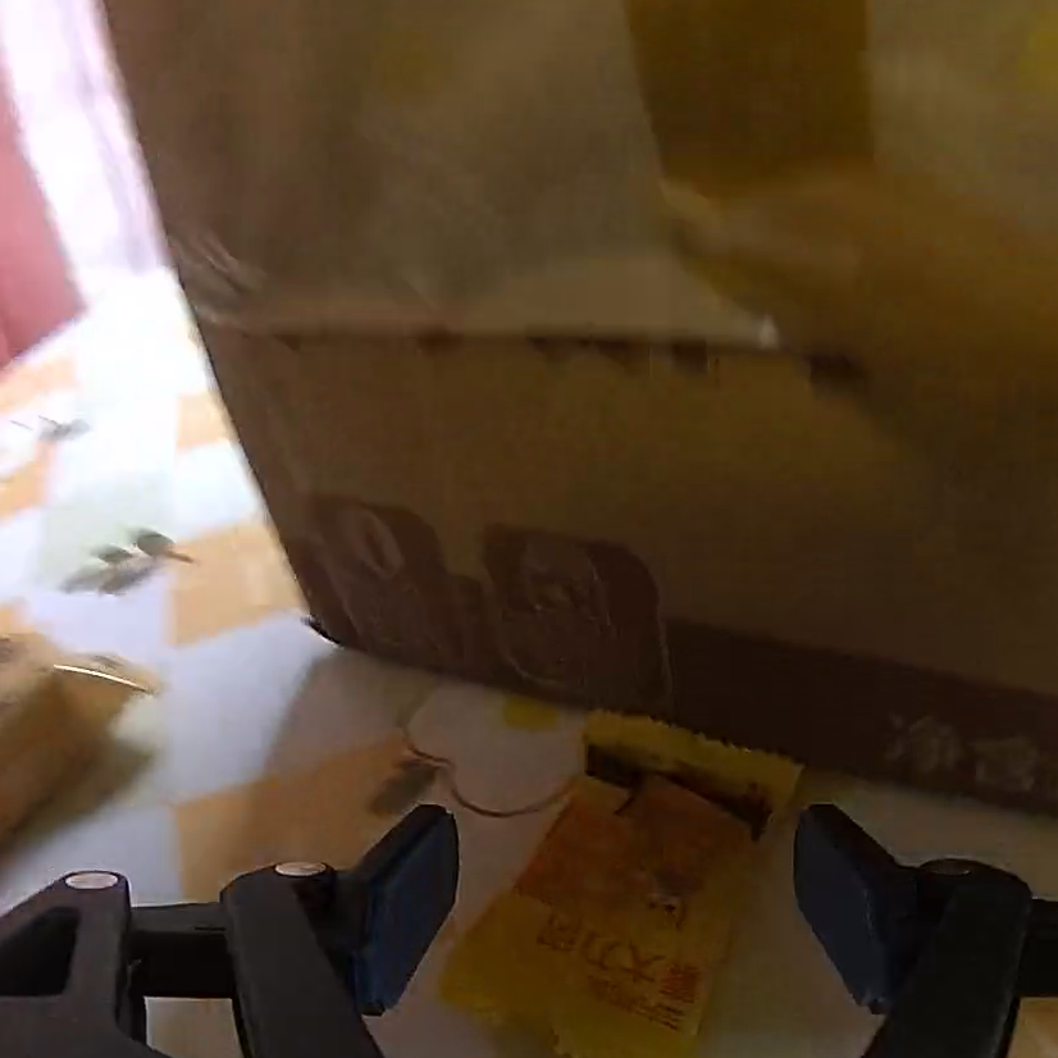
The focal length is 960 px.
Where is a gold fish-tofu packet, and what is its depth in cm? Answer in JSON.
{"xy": [602, 949], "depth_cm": 16.0}
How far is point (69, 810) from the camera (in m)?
0.21
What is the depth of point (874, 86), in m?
0.10
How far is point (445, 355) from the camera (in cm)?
15.2
